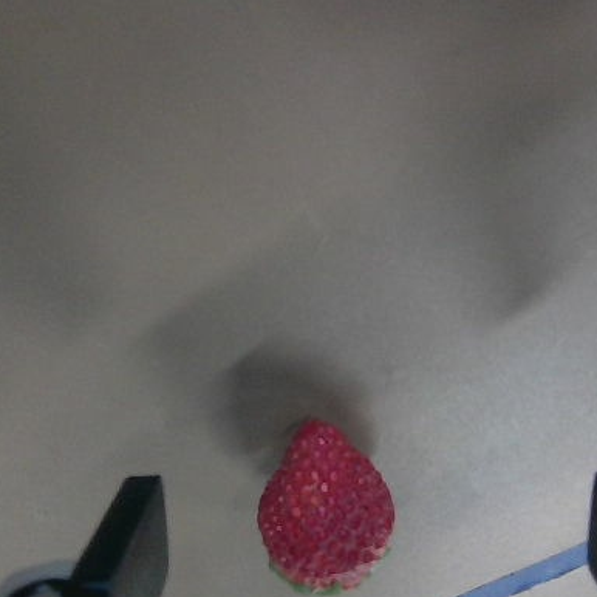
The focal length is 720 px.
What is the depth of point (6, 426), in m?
0.167
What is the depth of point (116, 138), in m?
0.124
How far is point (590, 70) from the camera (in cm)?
11.9
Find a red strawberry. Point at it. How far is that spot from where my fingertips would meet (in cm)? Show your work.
Where the fingertips would meet: at (375, 495), depth ≈ 15.9 cm
Red strawberry: at (327, 503), depth ≈ 15.6 cm
Forward = object depth - fingertip depth = 15.6 - 15.9 = -0.3 cm
Right of the fingertips ≈ -1.1 cm
Down from the fingertips ≈ 0.1 cm
Total distance = √(forward² + right² + down²) = √((-0.3)² + (-1.1)² + 0.1²) = 1.1 cm
